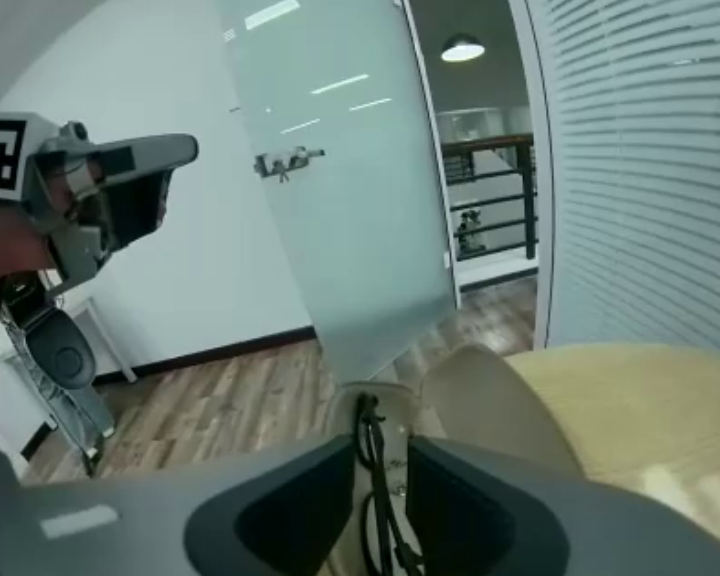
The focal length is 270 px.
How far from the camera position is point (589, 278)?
0.464 meters

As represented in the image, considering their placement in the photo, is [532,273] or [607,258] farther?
[532,273]

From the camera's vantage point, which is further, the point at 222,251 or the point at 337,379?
the point at 222,251

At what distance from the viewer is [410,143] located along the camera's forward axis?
1234 millimetres

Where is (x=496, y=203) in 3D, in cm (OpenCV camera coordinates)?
(97.7, -62.1, 182.1)

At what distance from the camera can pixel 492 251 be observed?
6.575ft

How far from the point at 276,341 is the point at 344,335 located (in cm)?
81.0

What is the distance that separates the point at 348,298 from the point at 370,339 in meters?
0.255

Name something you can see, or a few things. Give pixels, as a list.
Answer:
- case lid (481, 386)
- glasses (375, 496)

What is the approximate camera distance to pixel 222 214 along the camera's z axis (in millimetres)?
1498

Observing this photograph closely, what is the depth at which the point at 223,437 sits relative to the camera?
46.48 inches

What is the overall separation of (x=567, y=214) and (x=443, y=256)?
106.0 cm

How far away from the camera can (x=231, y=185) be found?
1435 mm

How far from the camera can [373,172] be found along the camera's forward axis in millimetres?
1137

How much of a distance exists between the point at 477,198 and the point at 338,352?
4.860 ft

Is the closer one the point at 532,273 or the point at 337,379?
the point at 337,379

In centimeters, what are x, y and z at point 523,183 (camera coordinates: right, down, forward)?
(119.1, -78.6, 177.3)

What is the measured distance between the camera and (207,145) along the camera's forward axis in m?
1.333
